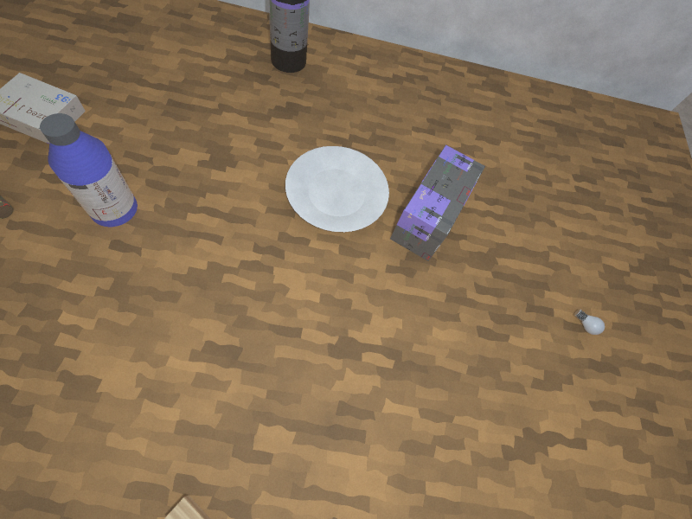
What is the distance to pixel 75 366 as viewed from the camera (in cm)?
43.7

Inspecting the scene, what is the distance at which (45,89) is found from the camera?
556mm

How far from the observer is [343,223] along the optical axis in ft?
1.800

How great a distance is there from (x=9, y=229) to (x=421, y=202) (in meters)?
0.506

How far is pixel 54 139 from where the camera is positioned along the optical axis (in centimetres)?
39.1

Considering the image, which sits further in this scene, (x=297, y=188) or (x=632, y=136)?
(x=632, y=136)

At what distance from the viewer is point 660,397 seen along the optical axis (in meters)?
0.514

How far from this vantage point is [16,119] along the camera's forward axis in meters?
0.528

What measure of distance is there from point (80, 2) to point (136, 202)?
43.0cm

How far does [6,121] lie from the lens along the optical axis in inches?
21.36

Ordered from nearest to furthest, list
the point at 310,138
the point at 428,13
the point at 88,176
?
the point at 88,176, the point at 310,138, the point at 428,13

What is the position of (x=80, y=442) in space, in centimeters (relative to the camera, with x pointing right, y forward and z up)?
(-26.7, 40.7, -18.4)

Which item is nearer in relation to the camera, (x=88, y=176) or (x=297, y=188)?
(x=88, y=176)

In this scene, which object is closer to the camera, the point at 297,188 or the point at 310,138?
the point at 297,188

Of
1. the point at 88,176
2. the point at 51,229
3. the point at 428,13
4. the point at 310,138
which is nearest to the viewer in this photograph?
the point at 88,176

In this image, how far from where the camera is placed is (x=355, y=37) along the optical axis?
741mm

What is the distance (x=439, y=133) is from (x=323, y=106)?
196mm

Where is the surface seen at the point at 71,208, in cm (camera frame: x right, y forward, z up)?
(-35.1, 51.7, 6.6)

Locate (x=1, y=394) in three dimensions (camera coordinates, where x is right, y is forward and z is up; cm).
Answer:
(-35.5, 41.6, -13.8)

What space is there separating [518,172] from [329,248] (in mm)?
343

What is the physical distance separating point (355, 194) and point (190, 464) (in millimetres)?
389

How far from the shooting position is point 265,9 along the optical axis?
0.769m

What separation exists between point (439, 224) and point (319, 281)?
6.56 inches
